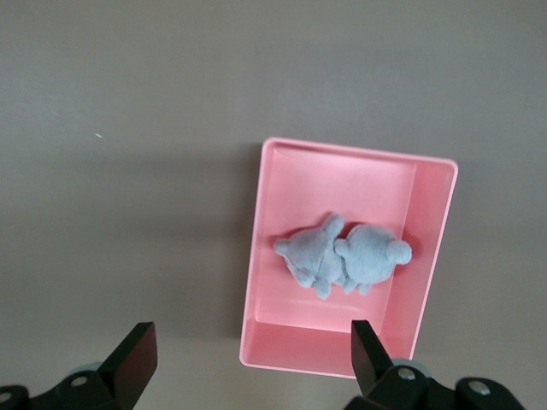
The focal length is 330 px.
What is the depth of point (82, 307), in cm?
56.1
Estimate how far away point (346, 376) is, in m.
0.470
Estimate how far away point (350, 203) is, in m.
0.509
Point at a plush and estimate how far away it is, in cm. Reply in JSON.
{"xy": [314, 264], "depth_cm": 45.6}
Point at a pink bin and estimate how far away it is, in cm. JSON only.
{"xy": [295, 330], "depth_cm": 54.8}
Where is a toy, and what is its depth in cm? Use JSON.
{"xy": [371, 252], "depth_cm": 45.4}
